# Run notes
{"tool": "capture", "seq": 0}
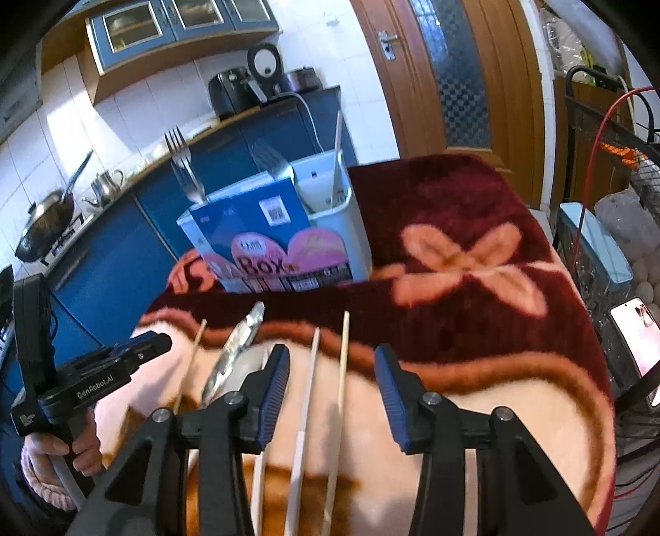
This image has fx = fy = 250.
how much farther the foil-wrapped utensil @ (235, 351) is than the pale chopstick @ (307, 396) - 4.7 cm
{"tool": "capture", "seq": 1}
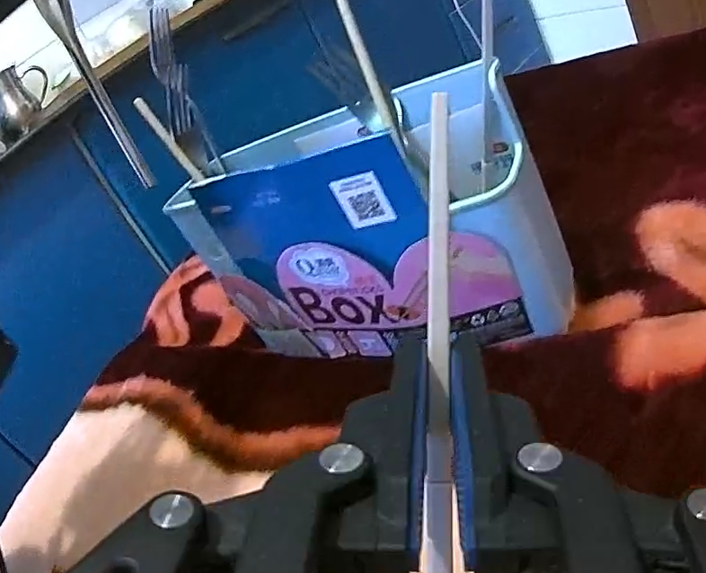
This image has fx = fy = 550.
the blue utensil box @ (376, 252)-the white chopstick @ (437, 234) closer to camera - The white chopstick
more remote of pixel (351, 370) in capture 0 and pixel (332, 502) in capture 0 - Pixel (351, 370) in capture 0
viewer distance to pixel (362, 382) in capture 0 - 16.9 cm
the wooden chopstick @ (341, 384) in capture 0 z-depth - 17.2 cm
